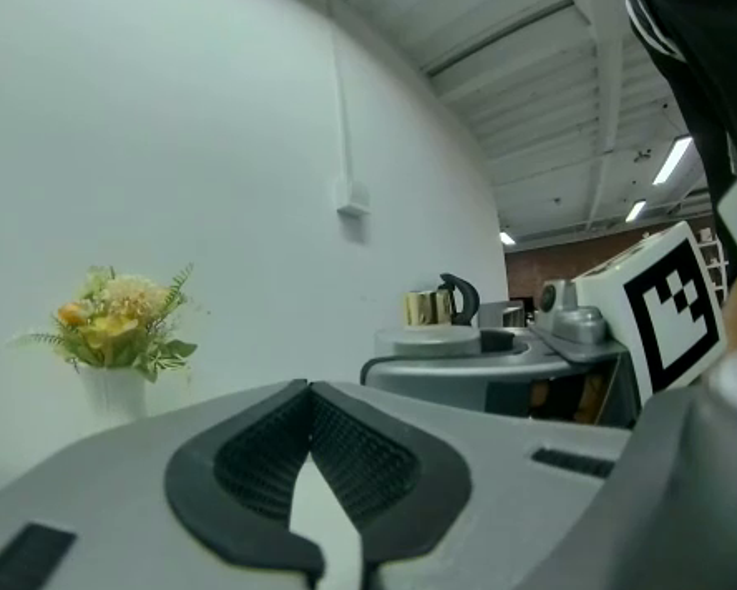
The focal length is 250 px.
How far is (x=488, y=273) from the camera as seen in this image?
1.573 m

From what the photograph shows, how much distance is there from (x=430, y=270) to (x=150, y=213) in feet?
2.885

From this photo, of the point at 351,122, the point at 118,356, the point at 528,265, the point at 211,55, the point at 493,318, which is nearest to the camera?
the point at 118,356

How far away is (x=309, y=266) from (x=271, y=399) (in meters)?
0.455

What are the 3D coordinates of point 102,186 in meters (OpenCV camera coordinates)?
(-0.388, -0.154, 0.217)

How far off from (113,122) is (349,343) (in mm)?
666

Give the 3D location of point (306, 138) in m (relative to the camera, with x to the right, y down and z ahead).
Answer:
(-0.138, -0.379, 0.522)

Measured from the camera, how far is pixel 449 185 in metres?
1.179

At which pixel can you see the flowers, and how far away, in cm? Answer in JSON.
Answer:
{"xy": [115, 324], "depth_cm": 15.0}

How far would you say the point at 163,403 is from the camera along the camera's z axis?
0.301 m

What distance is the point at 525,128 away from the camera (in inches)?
76.97

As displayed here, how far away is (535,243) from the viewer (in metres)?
4.765

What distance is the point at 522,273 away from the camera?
4.994 meters

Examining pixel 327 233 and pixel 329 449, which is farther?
pixel 327 233

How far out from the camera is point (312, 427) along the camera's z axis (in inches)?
4.16

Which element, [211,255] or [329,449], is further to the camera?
[211,255]

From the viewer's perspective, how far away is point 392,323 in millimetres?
749

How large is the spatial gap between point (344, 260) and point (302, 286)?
0.141m
